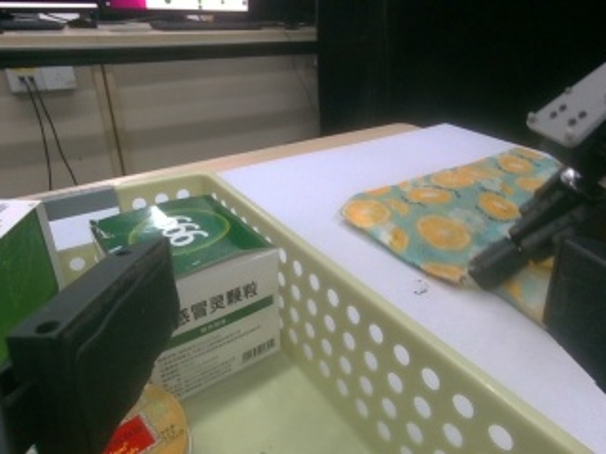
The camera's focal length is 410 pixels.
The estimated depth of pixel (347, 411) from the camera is 8.2 in.
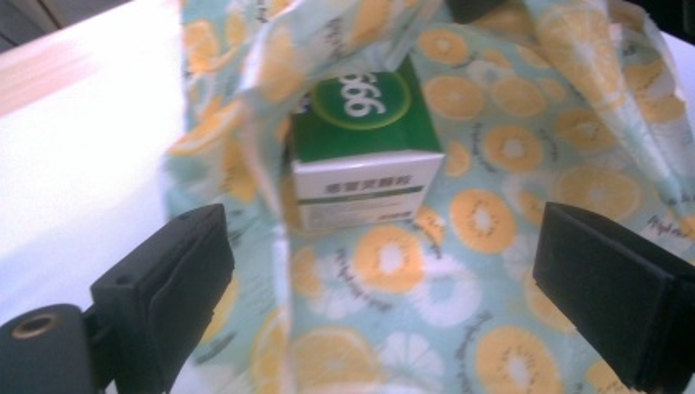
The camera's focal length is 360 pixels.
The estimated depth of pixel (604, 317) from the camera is 2.9 in.
